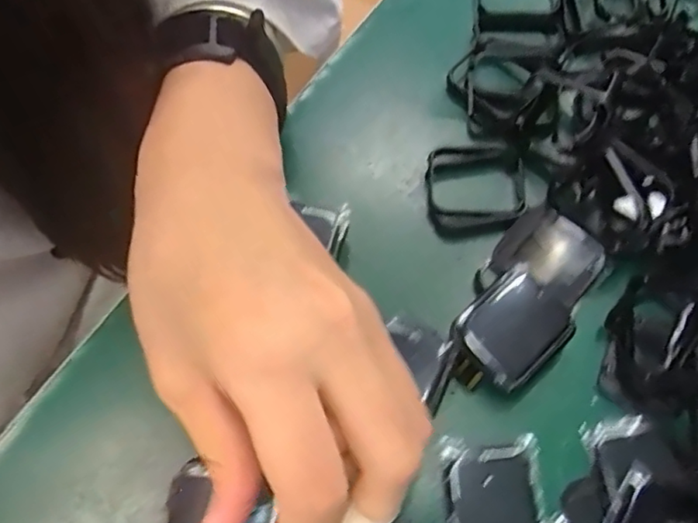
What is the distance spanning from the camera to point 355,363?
0.162 meters

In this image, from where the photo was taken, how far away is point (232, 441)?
184 mm

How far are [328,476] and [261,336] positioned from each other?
4.0cm

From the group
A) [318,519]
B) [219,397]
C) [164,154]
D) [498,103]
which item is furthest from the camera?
[498,103]

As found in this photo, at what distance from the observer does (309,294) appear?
6.57 inches

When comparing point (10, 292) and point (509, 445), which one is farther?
point (10, 292)

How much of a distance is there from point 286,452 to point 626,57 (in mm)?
233

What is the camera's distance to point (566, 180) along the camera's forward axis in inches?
11.02

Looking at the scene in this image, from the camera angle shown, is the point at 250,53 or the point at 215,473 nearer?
the point at 215,473

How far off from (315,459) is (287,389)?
0.019m

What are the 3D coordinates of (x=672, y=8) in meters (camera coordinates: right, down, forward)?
(0.166, -0.129, 0.301)

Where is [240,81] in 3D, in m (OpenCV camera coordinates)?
(-0.043, -0.072, 0.245)

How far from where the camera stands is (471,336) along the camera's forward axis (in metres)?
0.230

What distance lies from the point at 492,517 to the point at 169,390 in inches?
4.77

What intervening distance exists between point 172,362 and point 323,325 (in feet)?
0.163

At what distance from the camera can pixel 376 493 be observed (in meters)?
0.163

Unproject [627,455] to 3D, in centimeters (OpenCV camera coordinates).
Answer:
(10.4, 7.3, 21.3)

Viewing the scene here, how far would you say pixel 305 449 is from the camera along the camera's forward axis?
0.154 m

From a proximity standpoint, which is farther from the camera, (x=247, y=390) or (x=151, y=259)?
(x=151, y=259)

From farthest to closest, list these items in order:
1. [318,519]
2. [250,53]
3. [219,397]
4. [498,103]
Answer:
[498,103] > [250,53] > [219,397] > [318,519]

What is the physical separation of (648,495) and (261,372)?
14.8 centimetres

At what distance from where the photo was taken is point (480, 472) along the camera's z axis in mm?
216

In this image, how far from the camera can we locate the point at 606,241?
0.240m
